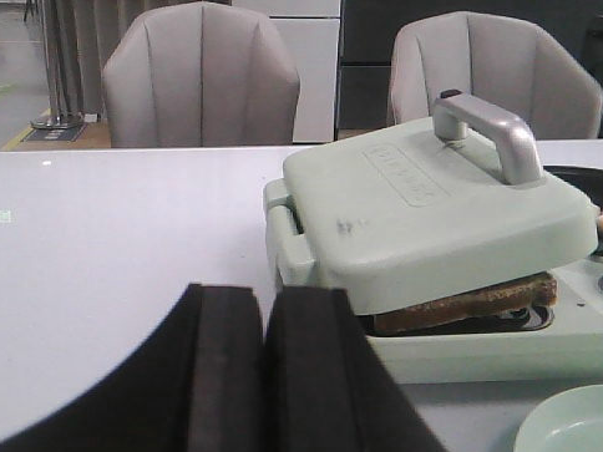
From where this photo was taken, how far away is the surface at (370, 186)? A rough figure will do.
Approx. 0.45 m.
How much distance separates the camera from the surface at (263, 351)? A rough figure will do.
Approx. 0.10 m.
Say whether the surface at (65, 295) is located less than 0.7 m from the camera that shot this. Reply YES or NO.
YES.
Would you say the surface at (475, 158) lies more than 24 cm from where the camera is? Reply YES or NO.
YES.
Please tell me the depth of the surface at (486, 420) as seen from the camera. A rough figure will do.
Approx. 0.39 m.
